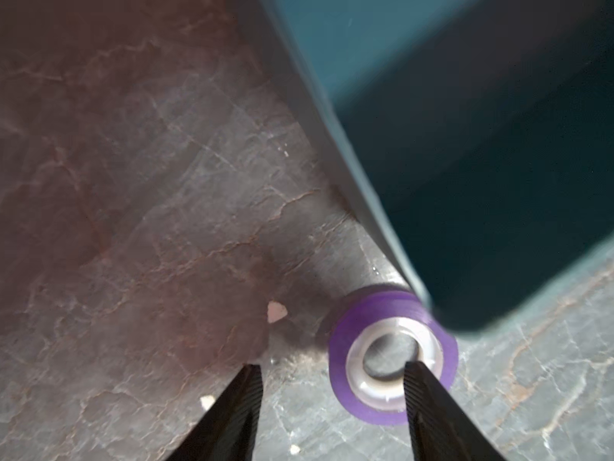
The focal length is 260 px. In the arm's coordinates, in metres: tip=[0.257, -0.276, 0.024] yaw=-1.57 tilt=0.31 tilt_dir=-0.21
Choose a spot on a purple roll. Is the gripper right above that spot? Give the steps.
Purple roll: pixel (344, 359)
Spot straight below the gripper: (332, 359)
Error right in the image ≈ 0.005 m
Error up in the image ≈ 0.001 m
Image right, in the arm's axes = (cos(yaw), sin(yaw)) = (cos(-1.57), sin(-1.57)) = (0.001, -1.000)
Image up, in the arm's axes = (-sin(yaw), cos(yaw)) = (1.000, 0.001)
Move = error right · image right + error up · image up = 0.005 · (0.001, -1.000) + 0.001 · (1.000, 0.001) = (0.001, -0.005) m
Target = tip + move = (0.257, -0.276) + (0.001, -0.005) = (0.258, -0.281) m
Length of the move = √(0.001² + (-0.005)²) = 0.005 m
Lined up (within 0.02 m)? 0.005 < 0.02, so yes
